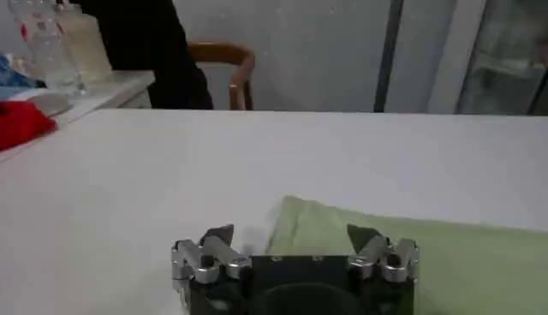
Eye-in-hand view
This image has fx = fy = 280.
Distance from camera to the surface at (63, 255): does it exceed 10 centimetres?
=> yes
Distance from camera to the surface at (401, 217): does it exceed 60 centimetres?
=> no
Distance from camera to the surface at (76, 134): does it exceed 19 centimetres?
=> yes
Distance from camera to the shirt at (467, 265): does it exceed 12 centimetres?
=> yes
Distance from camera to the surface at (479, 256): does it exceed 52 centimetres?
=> no
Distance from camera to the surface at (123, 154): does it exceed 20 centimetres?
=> yes
